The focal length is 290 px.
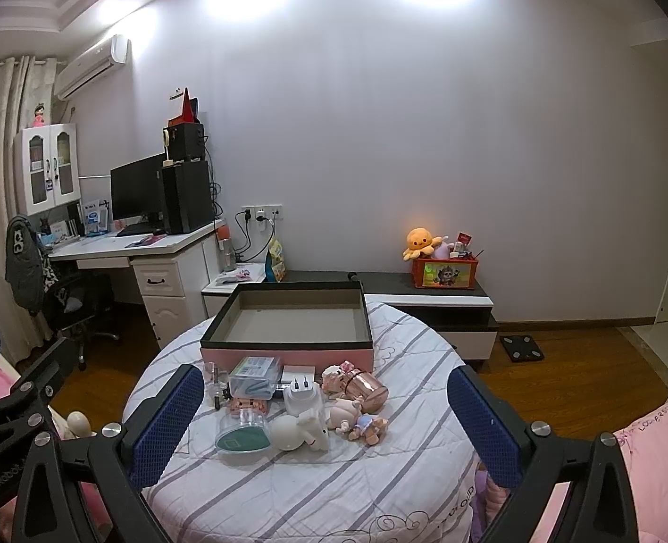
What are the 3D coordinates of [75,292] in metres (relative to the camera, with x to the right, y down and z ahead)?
(-1.641, 0.110, 1.305)

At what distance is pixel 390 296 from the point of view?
4.406ft

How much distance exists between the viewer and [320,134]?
4.638 feet

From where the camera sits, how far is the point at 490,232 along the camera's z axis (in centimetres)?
148.2

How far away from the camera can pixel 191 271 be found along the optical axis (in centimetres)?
130.0

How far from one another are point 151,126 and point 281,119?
0.91 m

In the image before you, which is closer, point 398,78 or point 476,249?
point 398,78

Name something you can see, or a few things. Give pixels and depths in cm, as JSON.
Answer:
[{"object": "big open box", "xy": [289, 354], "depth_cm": 42.9}, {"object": "orange soft toy", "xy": [418, 242], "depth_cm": 139.2}, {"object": "small white animal toy", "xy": [314, 430], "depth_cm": 29.1}, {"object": "shiny pink cup", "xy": [367, 388], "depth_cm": 35.8}, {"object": "red box", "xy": [447, 275], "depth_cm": 138.6}, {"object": "round counter", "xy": [311, 496], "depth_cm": 23.9}]

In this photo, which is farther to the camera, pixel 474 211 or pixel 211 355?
pixel 474 211

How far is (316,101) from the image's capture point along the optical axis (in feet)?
4.43

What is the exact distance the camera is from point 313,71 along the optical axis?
1289 mm

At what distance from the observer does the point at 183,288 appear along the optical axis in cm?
123.2

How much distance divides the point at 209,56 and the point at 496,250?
6.776ft

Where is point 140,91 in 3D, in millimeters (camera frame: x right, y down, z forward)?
(-1286, -1247, 1365)

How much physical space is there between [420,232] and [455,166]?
42.4 centimetres

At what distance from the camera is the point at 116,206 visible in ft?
4.94

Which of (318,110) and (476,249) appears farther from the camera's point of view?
(476,249)

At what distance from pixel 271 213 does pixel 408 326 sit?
123.2cm
